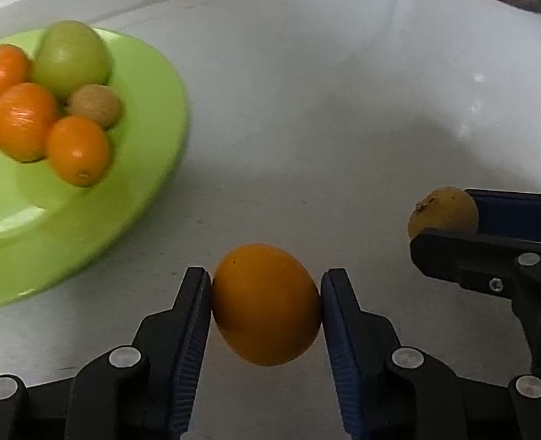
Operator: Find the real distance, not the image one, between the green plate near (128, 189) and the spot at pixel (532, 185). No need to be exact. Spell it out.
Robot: Twenty-three centimetres.
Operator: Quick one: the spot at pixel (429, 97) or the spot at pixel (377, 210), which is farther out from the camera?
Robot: The spot at pixel (429, 97).
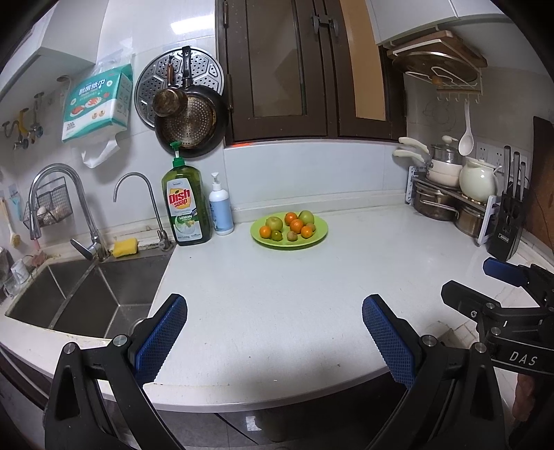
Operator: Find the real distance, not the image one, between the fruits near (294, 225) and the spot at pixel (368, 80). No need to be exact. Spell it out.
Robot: Sixty-eight centimetres.
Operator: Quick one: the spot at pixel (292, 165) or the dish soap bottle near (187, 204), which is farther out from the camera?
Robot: The spot at pixel (292, 165).
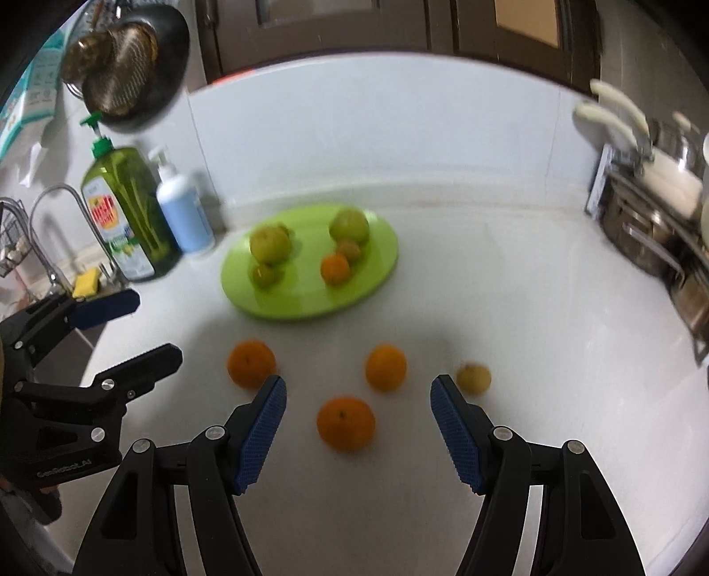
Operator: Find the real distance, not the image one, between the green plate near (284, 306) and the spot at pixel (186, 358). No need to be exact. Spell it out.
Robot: Thirteen centimetres.
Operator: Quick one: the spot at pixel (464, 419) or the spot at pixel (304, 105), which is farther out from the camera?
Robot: The spot at pixel (304, 105).
